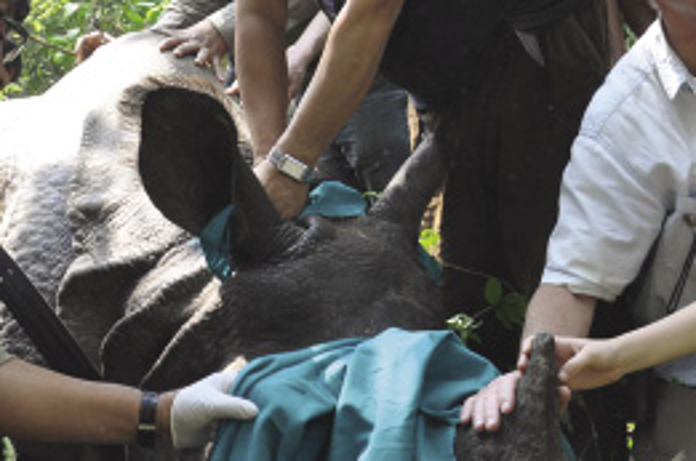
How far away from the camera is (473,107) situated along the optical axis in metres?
5.33

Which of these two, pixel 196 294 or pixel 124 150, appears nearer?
pixel 196 294

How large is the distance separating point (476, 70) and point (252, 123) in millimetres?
807

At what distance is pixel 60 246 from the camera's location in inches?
221

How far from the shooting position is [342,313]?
4448 mm

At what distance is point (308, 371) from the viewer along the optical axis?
3.73 metres

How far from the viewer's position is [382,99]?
665cm

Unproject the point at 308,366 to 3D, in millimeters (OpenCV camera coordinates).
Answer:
(-90, 314, 3751)

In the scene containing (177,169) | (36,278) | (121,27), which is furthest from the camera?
(121,27)

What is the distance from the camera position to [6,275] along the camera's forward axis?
14.9 feet

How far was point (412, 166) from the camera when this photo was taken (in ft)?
16.6

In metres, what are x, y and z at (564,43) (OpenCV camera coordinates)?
(0.71, -0.62, 5.26)

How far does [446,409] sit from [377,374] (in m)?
0.18

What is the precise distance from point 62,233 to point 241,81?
806 millimetres

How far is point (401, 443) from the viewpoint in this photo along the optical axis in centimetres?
337

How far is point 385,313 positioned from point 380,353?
0.86 m

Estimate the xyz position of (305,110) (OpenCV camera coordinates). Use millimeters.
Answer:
(-123, -352, 4738)

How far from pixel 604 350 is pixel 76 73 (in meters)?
3.49

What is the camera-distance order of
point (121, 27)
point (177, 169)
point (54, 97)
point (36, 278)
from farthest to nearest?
point (121, 27) → point (54, 97) → point (36, 278) → point (177, 169)

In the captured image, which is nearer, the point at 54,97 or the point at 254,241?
the point at 254,241

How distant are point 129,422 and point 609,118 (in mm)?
1600

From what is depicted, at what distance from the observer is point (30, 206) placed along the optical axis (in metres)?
5.72
